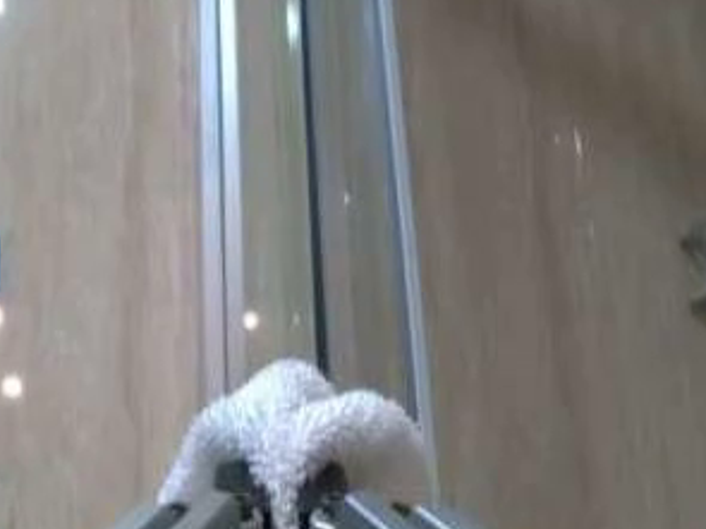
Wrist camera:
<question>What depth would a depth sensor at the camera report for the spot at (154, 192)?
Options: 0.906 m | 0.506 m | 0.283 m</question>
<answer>0.906 m</answer>
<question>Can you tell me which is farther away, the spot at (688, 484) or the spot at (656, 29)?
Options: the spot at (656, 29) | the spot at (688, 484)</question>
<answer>the spot at (656, 29)</answer>
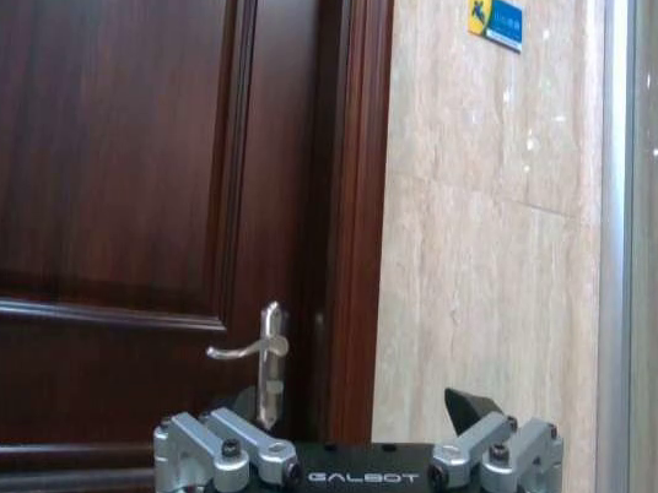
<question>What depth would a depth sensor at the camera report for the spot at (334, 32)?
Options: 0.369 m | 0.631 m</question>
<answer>0.631 m</answer>
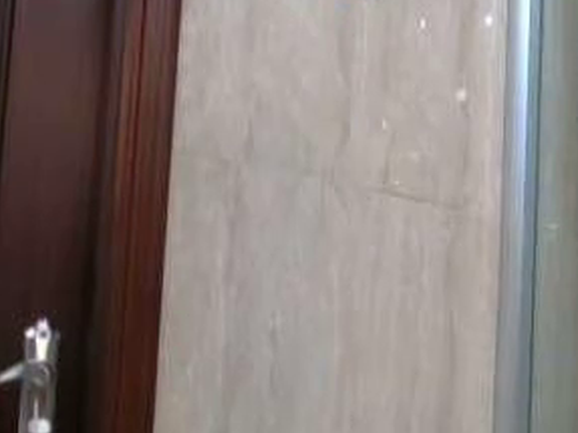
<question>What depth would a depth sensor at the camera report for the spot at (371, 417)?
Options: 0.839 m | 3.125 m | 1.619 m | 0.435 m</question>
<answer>0.839 m</answer>
